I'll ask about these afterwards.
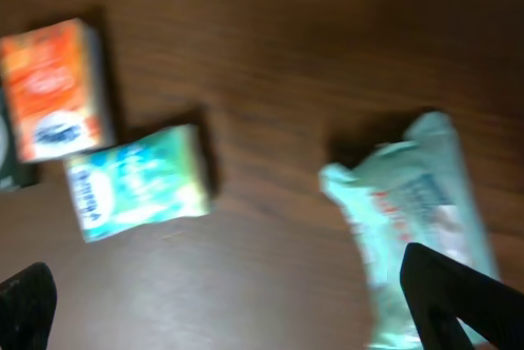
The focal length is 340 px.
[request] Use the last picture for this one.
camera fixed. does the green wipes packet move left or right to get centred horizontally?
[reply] left
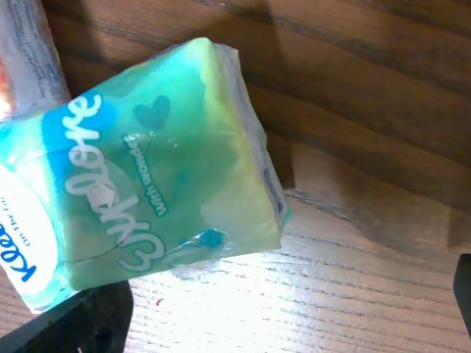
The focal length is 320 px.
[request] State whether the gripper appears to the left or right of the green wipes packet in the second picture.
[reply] right
